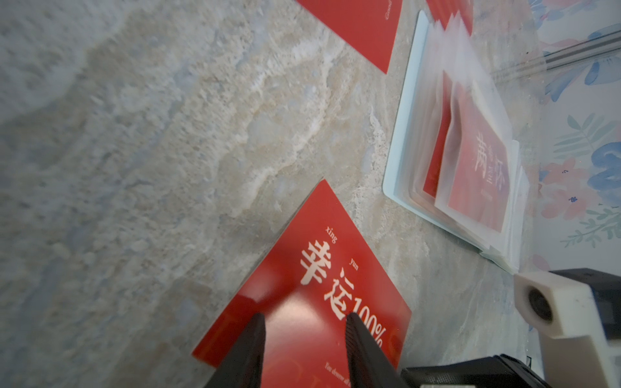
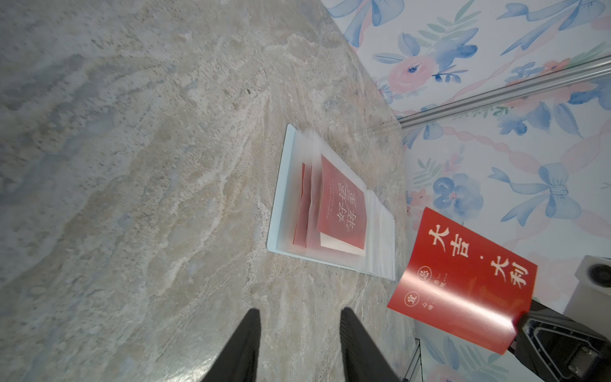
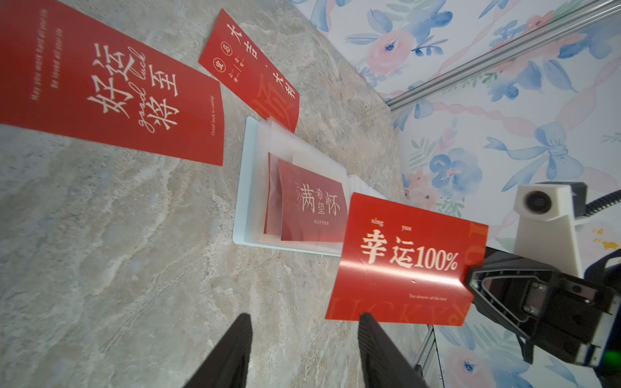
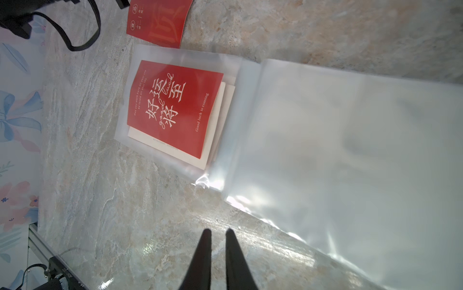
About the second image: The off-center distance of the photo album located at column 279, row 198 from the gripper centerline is twenty-four millimetres left.
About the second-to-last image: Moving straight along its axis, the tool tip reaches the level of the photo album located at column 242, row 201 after one hundred forty-eight millimetres.
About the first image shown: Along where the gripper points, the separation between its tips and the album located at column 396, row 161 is ninety millimetres.
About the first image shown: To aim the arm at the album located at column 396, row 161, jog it sixty-six millimetres right and thirty-nine millimetres up.
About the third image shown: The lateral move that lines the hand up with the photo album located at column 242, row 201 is sixty-nine millimetres left.
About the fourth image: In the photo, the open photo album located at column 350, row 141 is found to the right of the gripper.
